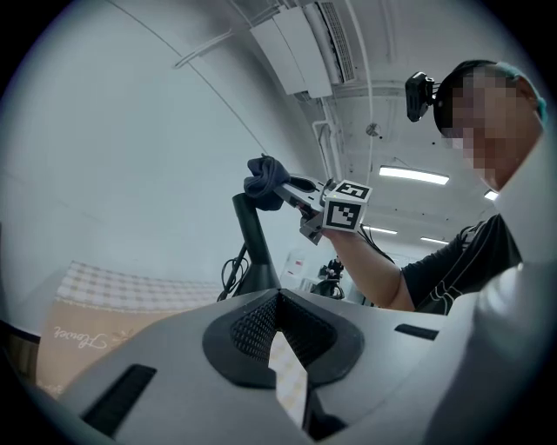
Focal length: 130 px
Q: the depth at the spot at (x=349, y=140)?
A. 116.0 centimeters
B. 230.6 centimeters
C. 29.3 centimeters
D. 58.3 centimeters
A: B.
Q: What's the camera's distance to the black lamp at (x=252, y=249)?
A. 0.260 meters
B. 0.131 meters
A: A.
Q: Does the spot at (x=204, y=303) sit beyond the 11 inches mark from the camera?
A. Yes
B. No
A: A.
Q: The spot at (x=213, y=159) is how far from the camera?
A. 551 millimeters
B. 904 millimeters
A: B.
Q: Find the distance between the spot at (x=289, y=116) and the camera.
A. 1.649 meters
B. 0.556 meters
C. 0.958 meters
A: A.
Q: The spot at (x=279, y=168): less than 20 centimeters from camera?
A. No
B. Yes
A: A.
